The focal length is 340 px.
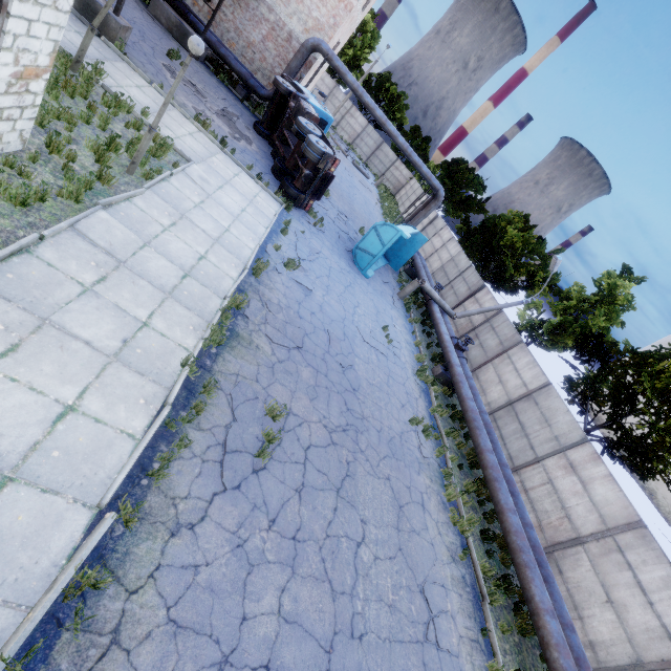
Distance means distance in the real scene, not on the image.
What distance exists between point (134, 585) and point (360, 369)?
7.93 metres

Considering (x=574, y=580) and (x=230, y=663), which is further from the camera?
(x=574, y=580)

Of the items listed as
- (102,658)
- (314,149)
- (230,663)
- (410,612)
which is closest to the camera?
(102,658)

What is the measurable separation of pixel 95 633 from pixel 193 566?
1143 mm

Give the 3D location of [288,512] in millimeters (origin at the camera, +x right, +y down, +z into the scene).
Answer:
(-833, 3155, 5992)

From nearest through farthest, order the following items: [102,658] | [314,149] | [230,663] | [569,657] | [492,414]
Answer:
[102,658] < [230,663] < [569,657] < [314,149] < [492,414]

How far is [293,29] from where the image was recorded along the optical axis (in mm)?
19641

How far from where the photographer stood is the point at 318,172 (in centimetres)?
1482

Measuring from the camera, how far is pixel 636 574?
934 cm

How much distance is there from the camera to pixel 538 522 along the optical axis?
11.8 metres

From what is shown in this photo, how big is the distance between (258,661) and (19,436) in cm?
412

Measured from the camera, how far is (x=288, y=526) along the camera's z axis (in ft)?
19.1

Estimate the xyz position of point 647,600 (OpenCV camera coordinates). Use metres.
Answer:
(8.29, 7.04, 8.92)

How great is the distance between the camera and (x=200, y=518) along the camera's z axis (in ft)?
16.0

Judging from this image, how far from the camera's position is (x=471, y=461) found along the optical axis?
12.6 meters

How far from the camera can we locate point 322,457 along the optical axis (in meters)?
7.39

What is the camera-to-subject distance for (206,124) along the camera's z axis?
43.0 ft

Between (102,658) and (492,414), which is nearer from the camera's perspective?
(102,658)

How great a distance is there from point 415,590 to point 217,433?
5371 mm

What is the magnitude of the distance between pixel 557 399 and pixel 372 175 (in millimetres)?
40192

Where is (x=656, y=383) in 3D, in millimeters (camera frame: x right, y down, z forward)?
(13896, 2063, 14508)

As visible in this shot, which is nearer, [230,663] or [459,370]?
[230,663]

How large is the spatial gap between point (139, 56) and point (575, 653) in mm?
23223
